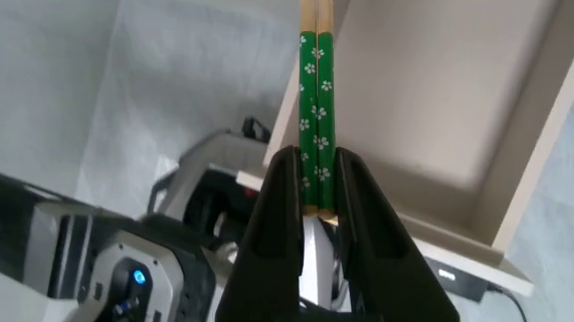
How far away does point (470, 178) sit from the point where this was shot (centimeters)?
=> Approx. 56.8 cm.
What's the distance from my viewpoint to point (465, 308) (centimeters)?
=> Approx. 84.9 cm.
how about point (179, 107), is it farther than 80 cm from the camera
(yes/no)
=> Yes.
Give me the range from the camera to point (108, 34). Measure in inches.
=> Approx. 46.4 in.
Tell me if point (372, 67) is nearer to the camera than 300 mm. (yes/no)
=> No.
